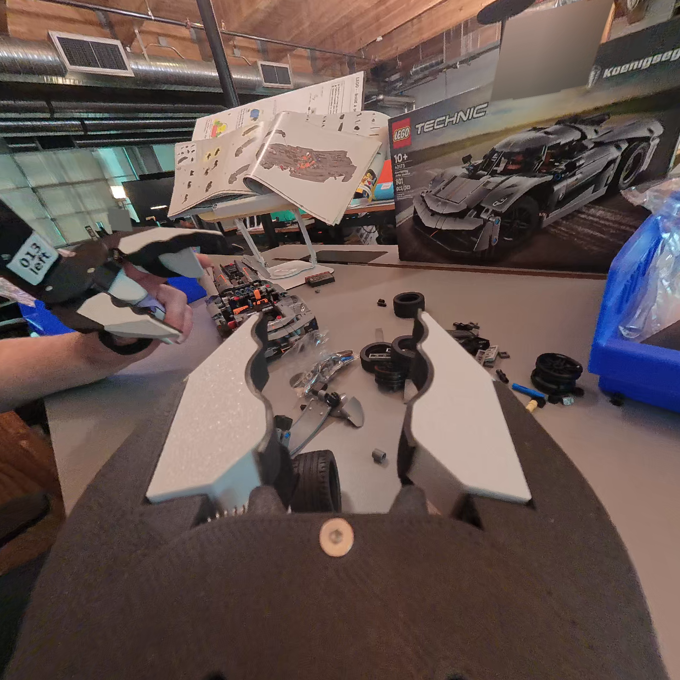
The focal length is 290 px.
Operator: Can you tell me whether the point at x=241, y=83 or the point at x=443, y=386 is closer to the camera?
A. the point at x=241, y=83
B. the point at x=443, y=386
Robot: B
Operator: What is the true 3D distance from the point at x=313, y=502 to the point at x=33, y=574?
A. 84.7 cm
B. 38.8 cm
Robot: B
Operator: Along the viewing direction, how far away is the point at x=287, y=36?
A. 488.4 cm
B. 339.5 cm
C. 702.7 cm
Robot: A
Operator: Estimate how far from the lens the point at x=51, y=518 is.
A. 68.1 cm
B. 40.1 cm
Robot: A
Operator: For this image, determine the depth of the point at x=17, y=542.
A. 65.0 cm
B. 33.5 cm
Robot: A
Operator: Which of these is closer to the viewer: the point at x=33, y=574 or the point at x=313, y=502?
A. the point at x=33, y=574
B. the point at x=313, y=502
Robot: B
